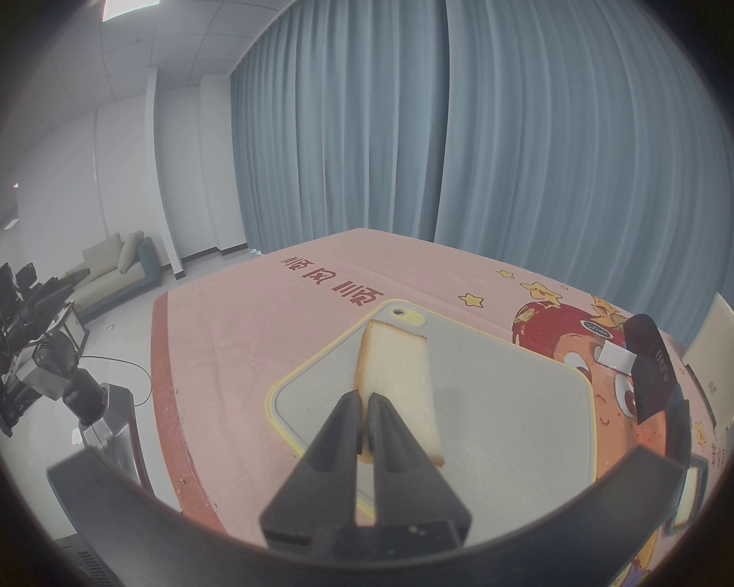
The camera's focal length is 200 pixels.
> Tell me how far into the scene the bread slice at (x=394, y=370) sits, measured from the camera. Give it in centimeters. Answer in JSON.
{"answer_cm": 10.3}
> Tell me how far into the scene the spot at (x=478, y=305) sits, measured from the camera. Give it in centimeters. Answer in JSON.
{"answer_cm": 25.4}
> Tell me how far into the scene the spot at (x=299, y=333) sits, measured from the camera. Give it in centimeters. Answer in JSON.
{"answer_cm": 20.8}
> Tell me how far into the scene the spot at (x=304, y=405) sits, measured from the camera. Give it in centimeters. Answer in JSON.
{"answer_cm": 13.5}
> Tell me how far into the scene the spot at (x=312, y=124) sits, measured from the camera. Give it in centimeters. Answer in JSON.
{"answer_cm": 116.6}
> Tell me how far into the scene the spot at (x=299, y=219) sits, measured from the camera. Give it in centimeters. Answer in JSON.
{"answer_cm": 170.6}
